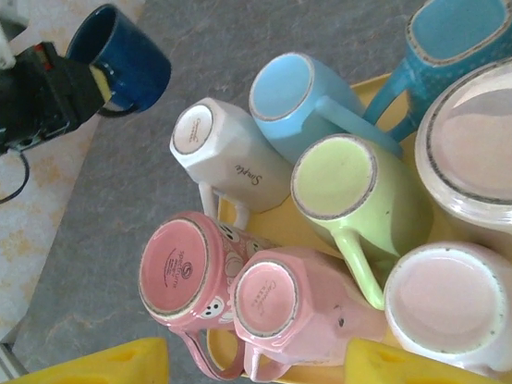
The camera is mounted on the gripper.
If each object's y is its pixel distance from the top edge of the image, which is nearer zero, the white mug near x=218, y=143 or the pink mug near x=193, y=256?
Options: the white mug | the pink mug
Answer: the white mug
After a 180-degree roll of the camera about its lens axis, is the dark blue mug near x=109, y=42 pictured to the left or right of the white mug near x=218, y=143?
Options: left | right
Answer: right
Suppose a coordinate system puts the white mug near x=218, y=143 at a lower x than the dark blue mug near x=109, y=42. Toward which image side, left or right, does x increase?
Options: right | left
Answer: left
